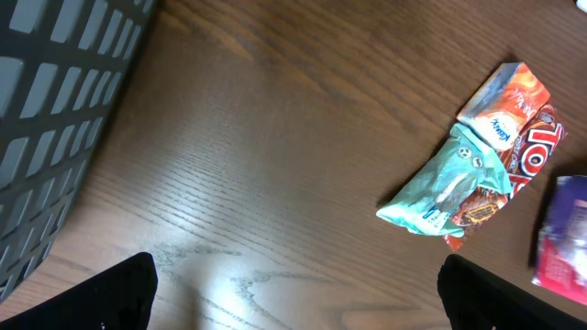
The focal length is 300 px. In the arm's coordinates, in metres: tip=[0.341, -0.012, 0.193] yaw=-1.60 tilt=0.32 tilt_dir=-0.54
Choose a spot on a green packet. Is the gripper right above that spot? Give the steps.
Green packet: pixel (465, 168)
Going straight down, the gripper lands at: (261, 163)
Error right in the image ≈ 0.190 m
Error up in the image ≈ -0.001 m
Image right, in the arm's axes = (cos(yaw), sin(yaw)) = (cos(-1.60), sin(-1.60)) = (-0.029, -1.000)
Image up, in the arm's axes = (-sin(yaw), cos(yaw)) = (1.000, -0.029)
Move = error right · image right + error up · image up = 0.190 · (-0.029, -1.000) + (-0.001) · (1.000, -0.029) = (-0.007, -0.190) m
New position = tip + move = (0.341, -0.012) + (-0.007, -0.190) = (0.334, -0.202) m
Distance to move = √((-0.007)² + (-0.190)²) = 0.190 m
Lined up (within 0.02 m)? 0.190 ≥ 0.02, so no
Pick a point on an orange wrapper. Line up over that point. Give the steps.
Orange wrapper: pixel (504, 104)
Going straight down, the gripper lands at: (261, 163)
Error right in the image ≈ 0.227 m
Error up in the image ≈ 0.059 m
Image right, in the arm's axes = (cos(yaw), sin(yaw)) = (cos(-1.60), sin(-1.60)) = (-0.029, -1.000)
Image up, in the arm's axes = (-sin(yaw), cos(yaw)) = (1.000, -0.029)
Move = error right · image right + error up · image up = 0.227 · (-0.029, -1.000) + 0.059 · (1.000, -0.029) = (0.052, -0.229) m
New position = tip + move = (0.341, -0.012) + (0.052, -0.229) = (0.393, -0.241) m
Distance to move = √(0.052² + (-0.229)²) = 0.235 m
Lined up before the move (within 0.02 m)? 0.235 ≥ 0.02, so no
